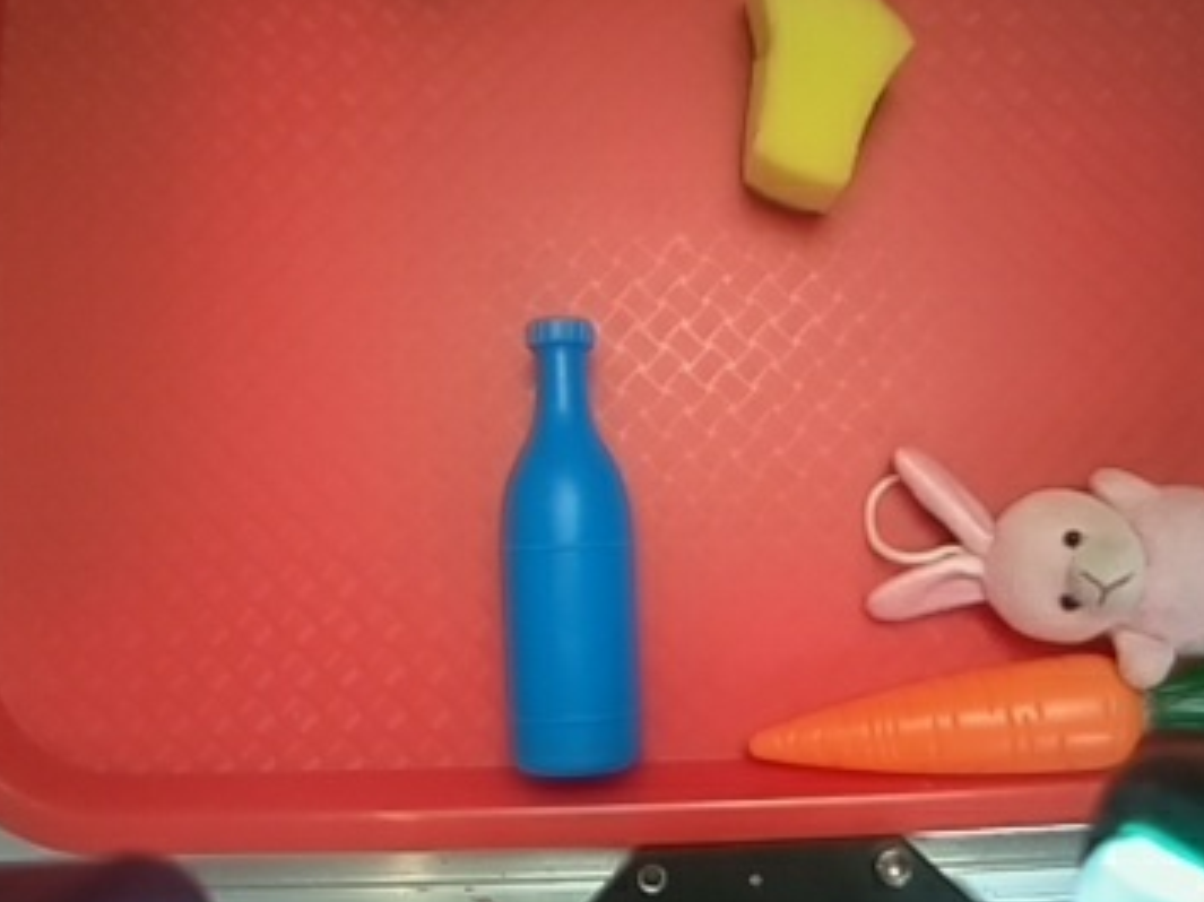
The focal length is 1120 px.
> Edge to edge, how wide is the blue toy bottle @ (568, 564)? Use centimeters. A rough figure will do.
~3 centimeters
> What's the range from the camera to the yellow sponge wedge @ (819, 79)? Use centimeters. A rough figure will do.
~29 centimeters
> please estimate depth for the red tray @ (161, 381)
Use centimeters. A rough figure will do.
~30 centimeters
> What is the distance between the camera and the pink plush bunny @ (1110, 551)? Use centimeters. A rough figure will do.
~28 centimeters
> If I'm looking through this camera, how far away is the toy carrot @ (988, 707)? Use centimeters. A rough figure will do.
~28 centimeters
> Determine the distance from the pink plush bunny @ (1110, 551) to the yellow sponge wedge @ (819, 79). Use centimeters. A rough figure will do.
~14 centimeters
